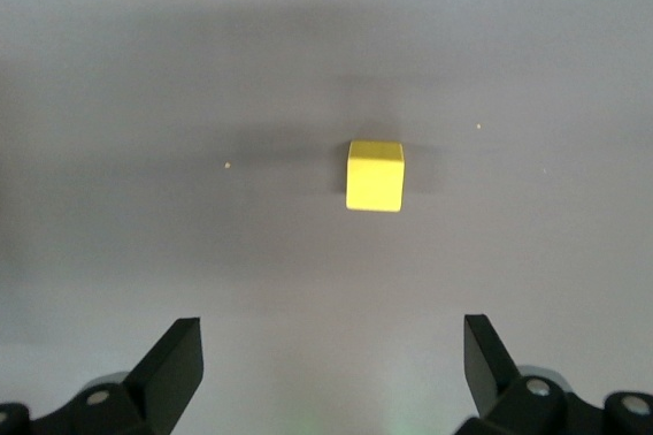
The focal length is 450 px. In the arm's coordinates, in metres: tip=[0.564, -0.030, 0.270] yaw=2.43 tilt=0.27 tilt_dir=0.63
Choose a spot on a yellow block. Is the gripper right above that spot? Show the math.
Yellow block: pixel (376, 160)
Where the gripper would land: (365, 116)
Error right in the picture ~ 0.011 m
Error up in the picture ~ -0.027 m
Picture right, in the arm's axes = (cos(yaw), sin(yaw)) = (cos(2.43), sin(2.43)) = (-0.757, 0.653)
Picture up, in the arm's axes = (-sin(yaw), cos(yaw)) = (-0.653, -0.757)
Move = error right * picture right + error up * picture up = 0.011 * (-0.757, 0.653) + (-0.027) * (-0.653, -0.757) = (0.009, 0.028) m
Target = tip + move = (0.564, -0.030) + (0.009, 0.028) = (0.573, -0.002) m
Distance to move = sqrt(0.009**2 + 0.028**2) = 0.029 m
Lined up (within 0.02 m)? 0.029 >= 0.02, so no
